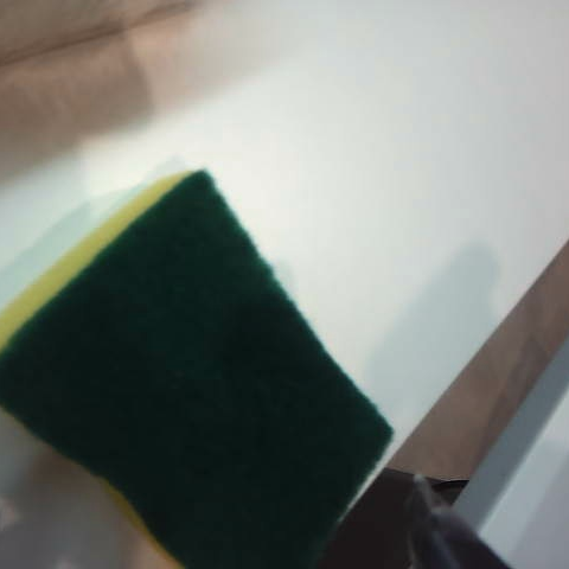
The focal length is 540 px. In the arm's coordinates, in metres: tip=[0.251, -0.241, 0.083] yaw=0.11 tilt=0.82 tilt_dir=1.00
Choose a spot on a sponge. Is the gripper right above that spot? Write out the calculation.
Sponge: pixel (159, 356)
Spot straight below the gripper: (137, 467)
Gap right in the image ≈ 0.004 m
Gap up in the image ≈ 0.024 m
Image right, in the arm's axes = (cos(yaw), sin(yaw)) = (cos(0.11), sin(0.11)) = (0.994, 0.110)
Image up, in the arm's axes = (-sin(yaw), cos(yaw)) = (-0.110, 0.994)
Move = gap right × image right + gap up × image up = 0.004 × (0.994, 0.110) + 0.024 × (-0.110, 0.994) = (0.001, 0.024) m
Goal = tip + move = (0.251, -0.241) + (0.001, 0.024) = (0.252, -0.217) m
Length of the move = √(0.001² + 0.024²) = 0.024 m
Lined up (within 0.02 m)? 0.024 ≥ 0.02, so no
